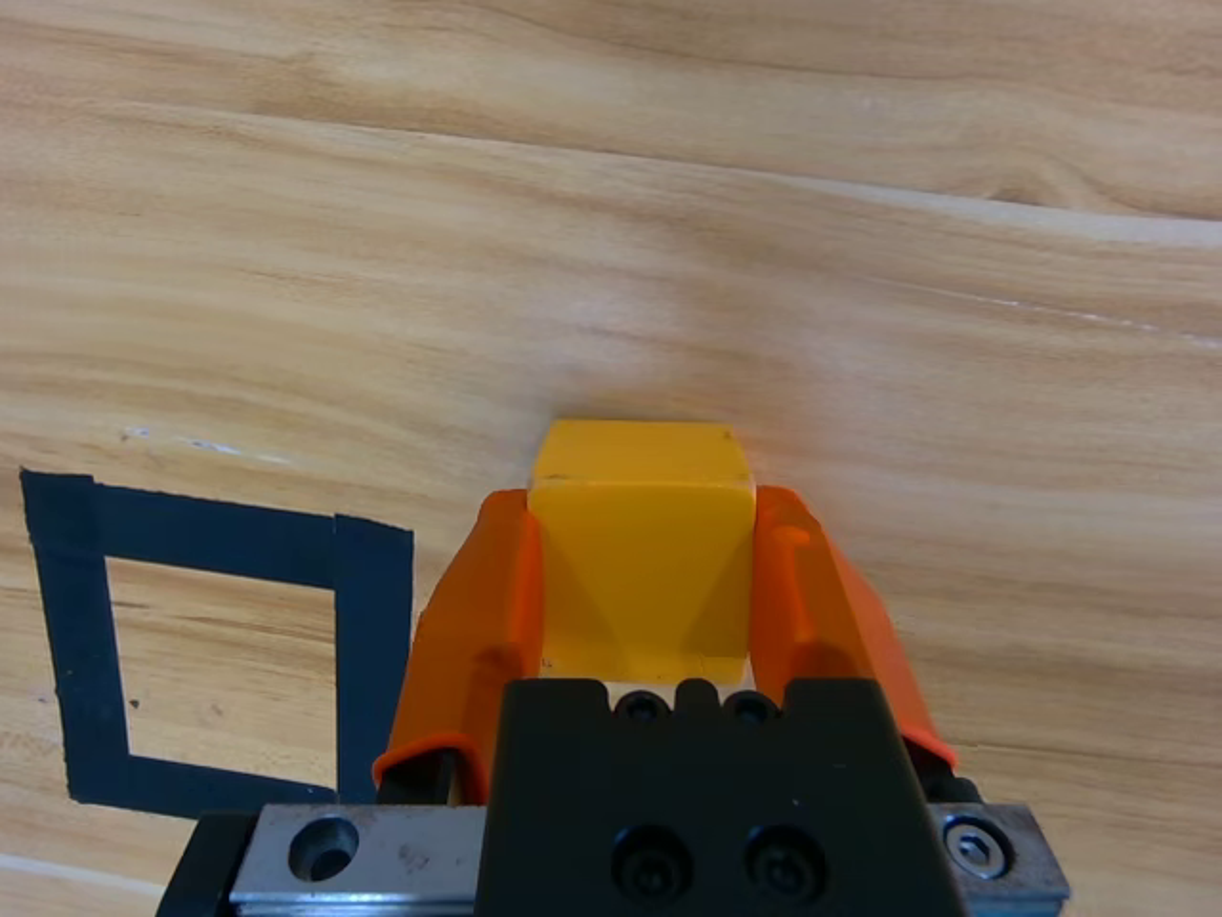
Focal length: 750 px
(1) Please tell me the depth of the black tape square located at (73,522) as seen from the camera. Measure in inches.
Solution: 7.4 inches
